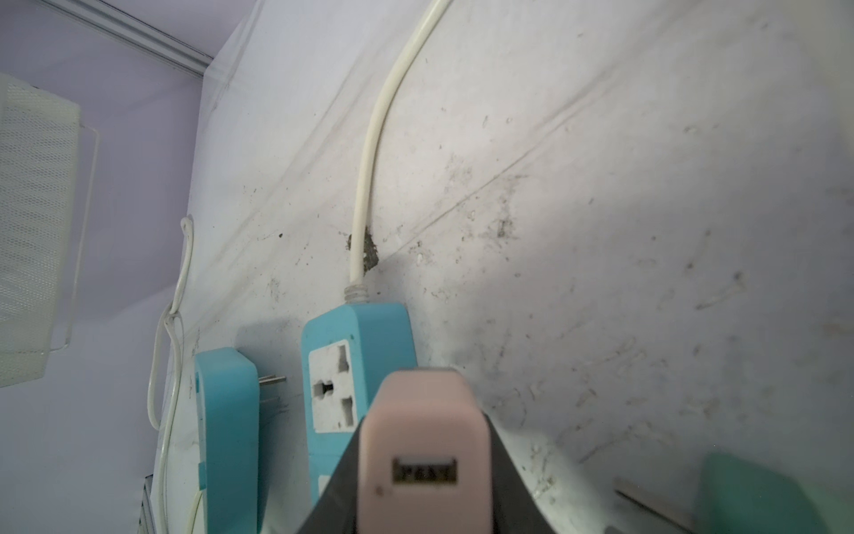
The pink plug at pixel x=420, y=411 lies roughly 0.042 meters from the fingertips.
